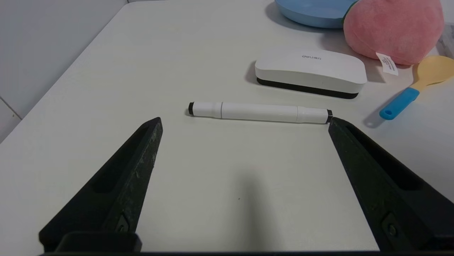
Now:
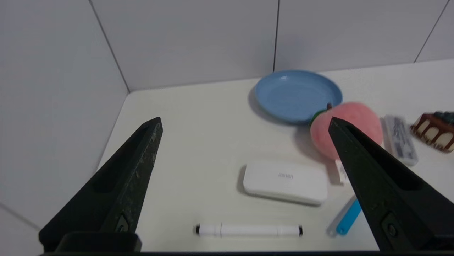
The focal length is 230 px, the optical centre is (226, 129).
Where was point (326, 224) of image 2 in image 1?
[364, 115]
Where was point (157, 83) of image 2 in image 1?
out of view
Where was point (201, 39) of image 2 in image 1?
out of view
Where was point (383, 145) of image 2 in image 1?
[437, 51]
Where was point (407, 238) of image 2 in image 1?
on the gripper
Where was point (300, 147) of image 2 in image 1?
[328, 49]
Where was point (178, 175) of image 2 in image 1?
[174, 65]
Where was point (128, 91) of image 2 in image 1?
[127, 2]
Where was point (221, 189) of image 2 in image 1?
[226, 79]
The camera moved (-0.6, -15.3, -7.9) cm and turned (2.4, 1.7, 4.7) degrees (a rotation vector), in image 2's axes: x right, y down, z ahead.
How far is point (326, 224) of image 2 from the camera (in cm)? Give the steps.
In image 1: (364, 115)
Lens distortion: small
Corrected for the turn = (364, 115) rotated by (-2.4, -1.7, -4.7) degrees = (353, 114)
Disparity in y = 114 - 224 = -110 px
Pixels from centre = 114 - 129 = -15 px
Depth = (focal length * move down - pixels from centre * move ahead) / disparity = (230 * (-15.3) - (-15) * (-7.9)) / (-110) = (-3519 - 118.5) / (-110) = -3637.5 / (-110) = 33.1 cm
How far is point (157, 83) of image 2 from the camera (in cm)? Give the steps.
In image 1: out of view, so can't triangulate
Depth: about 61.4 cm
